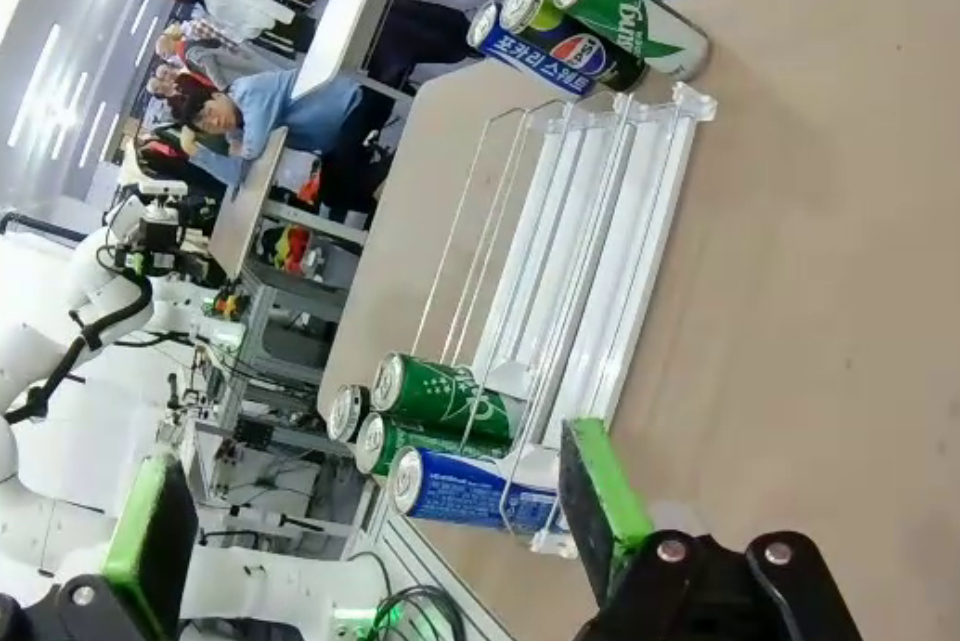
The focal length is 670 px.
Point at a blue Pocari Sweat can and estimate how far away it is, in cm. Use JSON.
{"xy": [489, 38], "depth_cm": 62.1}
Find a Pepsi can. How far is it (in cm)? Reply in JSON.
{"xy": [530, 17], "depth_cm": 55.0}
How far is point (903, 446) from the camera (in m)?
0.286
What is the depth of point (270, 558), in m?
0.948
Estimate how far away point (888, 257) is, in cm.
32.8
